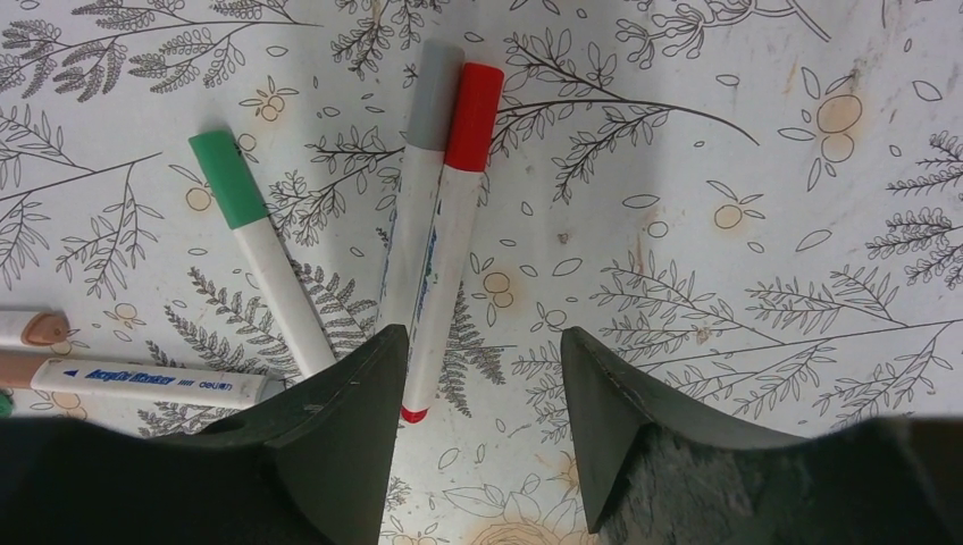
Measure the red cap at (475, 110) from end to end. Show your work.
Physical size ≈ 3.1 cm
Endpoints: (464, 170), (484, 65)
Size in the image = √((484 - 464)² + (170 - 65)²) = 107 px
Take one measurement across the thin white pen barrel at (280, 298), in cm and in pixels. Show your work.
Physical size ≈ 1.3 cm
Endpoints: (267, 305), (302, 288)
Size in the image = √((302 - 267)² + (305 - 288)²) = 39 px
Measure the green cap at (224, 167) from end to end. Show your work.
Physical size ≈ 3.0 cm
Endpoints: (208, 133), (250, 222)
Size in the image = √((250 - 208)² + (222 - 133)²) = 98 px
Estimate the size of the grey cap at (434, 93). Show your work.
Physical size ≈ 3.0 cm
Endpoints: (424, 147), (445, 43)
Size in the image = √((445 - 424)² + (147 - 43)²) = 106 px
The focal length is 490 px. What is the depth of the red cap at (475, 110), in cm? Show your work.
Depth = focal length × physical size / size in the image = 490 × 3.1 / 107 = 14.2 cm
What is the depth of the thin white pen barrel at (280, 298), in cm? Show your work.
Depth = focal length × physical size / size in the image = 490 × 1.3 / 39 = 16.3 cm
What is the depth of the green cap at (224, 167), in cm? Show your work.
Depth = focal length × physical size / size in the image = 490 × 3.0 / 98 = 15.0 cm
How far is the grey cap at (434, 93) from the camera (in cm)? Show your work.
Depth = focal length × physical size / size in the image = 490 × 3.0 / 106 = 13.9 cm
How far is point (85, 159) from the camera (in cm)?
16.5
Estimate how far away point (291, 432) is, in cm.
7.1
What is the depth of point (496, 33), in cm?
14.5
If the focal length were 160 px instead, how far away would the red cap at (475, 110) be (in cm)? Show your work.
Depth = focal length × physical size / size in the image = 160 × 3.1 / 107 = 4.6 cm
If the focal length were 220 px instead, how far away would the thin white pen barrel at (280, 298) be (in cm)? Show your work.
Depth = focal length × physical size / size in the image = 220 × 1.3 / 39 = 7.3 cm
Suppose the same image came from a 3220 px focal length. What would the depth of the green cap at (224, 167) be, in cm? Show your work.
Depth = focal length × physical size / size in the image = 3220 × 3.0 / 98 = 98.6 cm
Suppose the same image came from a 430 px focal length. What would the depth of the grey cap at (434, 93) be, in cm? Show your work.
Depth = focal length × physical size / size in the image = 430 × 3.0 / 106 = 12.2 cm
